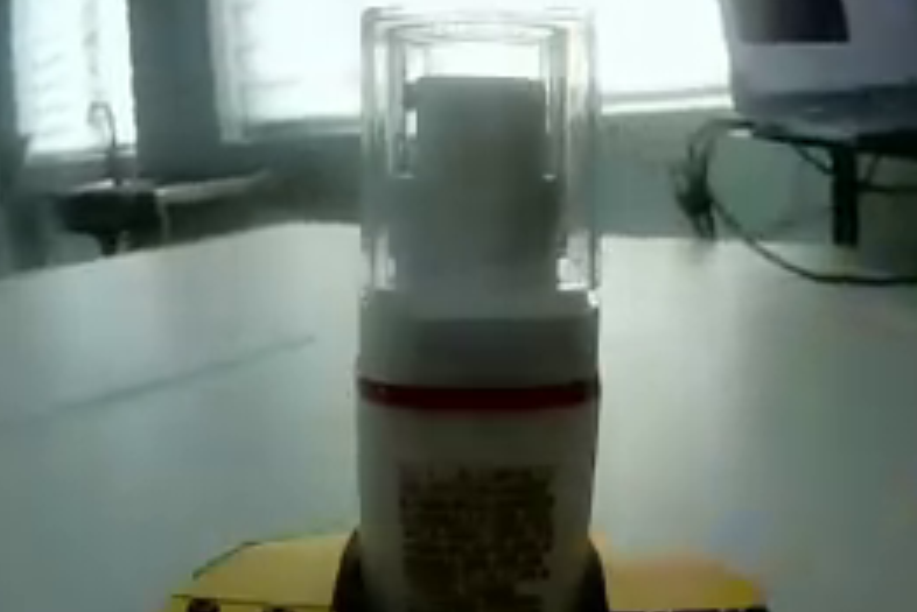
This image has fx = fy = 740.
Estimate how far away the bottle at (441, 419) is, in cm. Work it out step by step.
Real size ~ 2.7 cm
Endpoints: (358, 419), (596, 419)
Size in the image = 596 - 358 = 238 px
Distance = focal length * real size / size in the image = 740 * 2.7 / 238 = 8.4 cm
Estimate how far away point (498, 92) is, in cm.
7.9
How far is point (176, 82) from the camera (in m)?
2.446
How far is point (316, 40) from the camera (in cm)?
196.4
